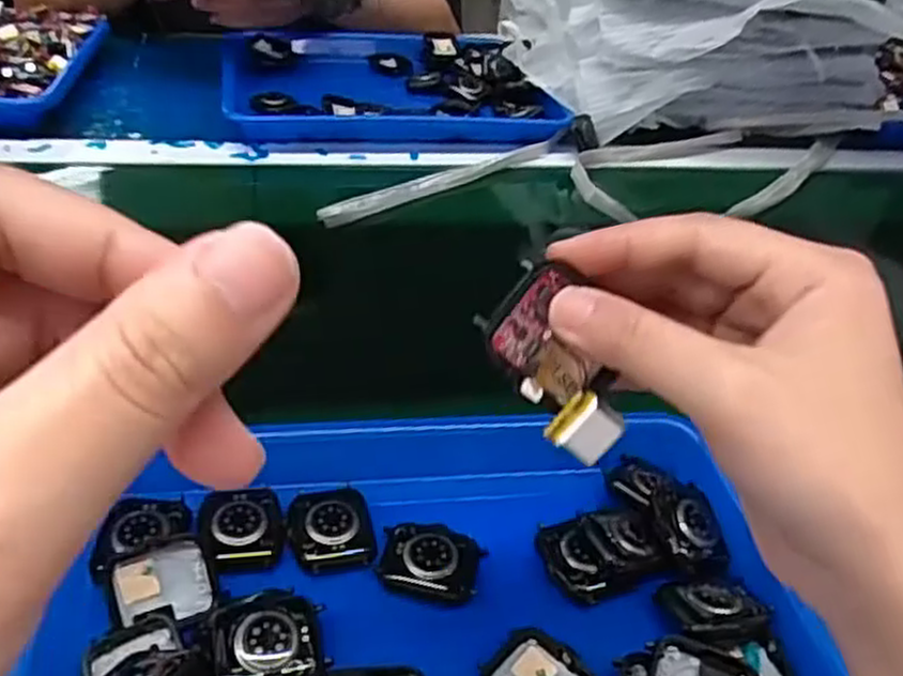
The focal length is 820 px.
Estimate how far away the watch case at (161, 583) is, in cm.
33.7
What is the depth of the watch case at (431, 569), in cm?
36.6
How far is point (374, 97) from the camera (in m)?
0.80
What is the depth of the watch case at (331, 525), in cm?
37.4
